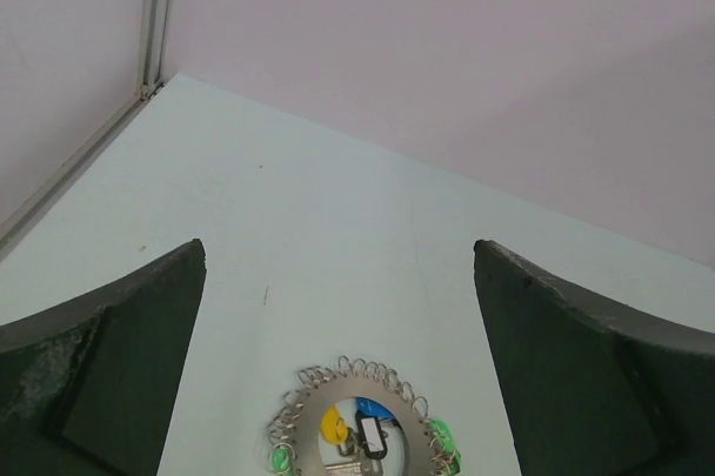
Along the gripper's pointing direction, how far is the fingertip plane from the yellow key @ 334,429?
1.8 cm
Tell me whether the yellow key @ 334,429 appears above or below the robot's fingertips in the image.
below
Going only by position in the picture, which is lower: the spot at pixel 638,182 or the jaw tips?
the jaw tips
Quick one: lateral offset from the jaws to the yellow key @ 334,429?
left by 0.5 cm
